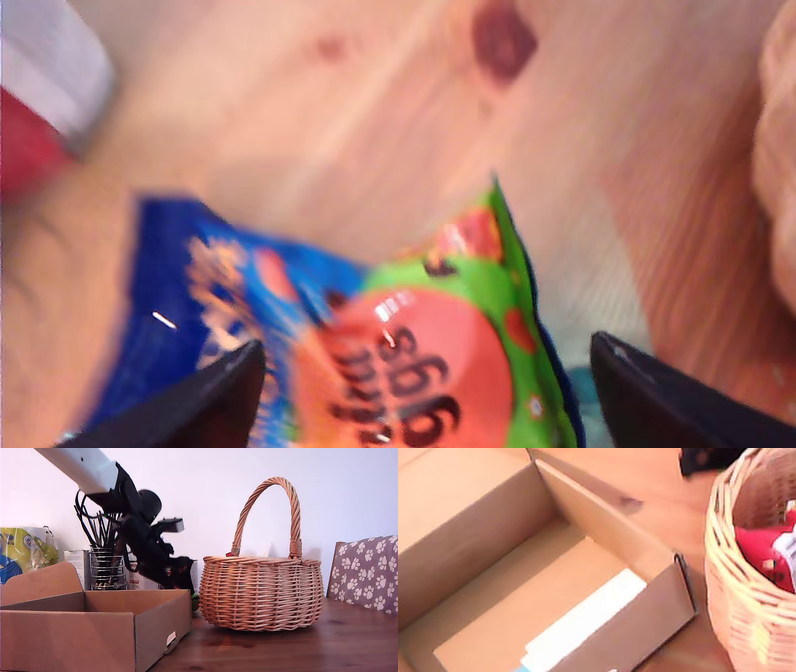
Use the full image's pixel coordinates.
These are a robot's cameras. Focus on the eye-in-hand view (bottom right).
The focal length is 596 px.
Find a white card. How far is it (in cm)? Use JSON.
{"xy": [582, 619], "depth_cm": 48.1}
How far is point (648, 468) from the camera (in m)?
0.592
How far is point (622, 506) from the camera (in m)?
0.565
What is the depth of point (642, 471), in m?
0.591
